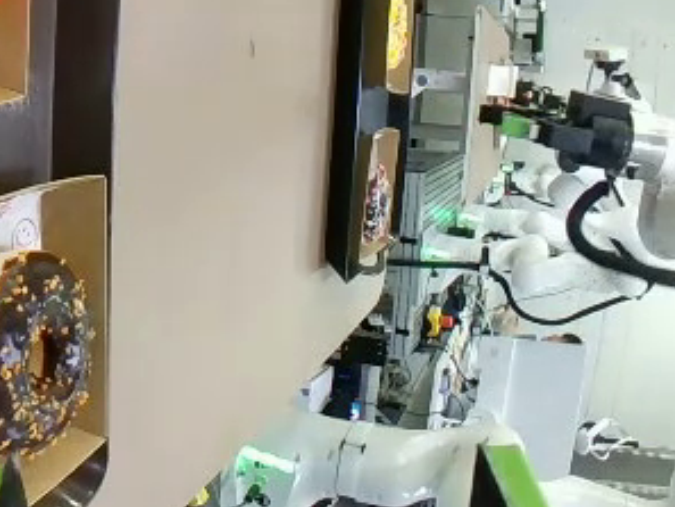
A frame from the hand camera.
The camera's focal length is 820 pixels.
When the chocolate donut at pixel 19,353 and point 103,330 are compared by camera distance, the farther is point 103,330.
In terms of distance to the camera, between point 512,485 and point 660,3 the larger belongs to point 660,3.
In this image, the depth of point 573,389 is roughly 250.9 cm.
Comparing point 12,246 with point 589,5, the nearer to the camera is point 12,246.
The estimated depth of point 114,71 from the camera is 38.6 cm.
A straight line from point 114,71 to the chocolate donut at pixel 19,353 would be 14.7 cm long.
The 3D distance between point 660,3 and point 573,389 comes to 286.3 cm.
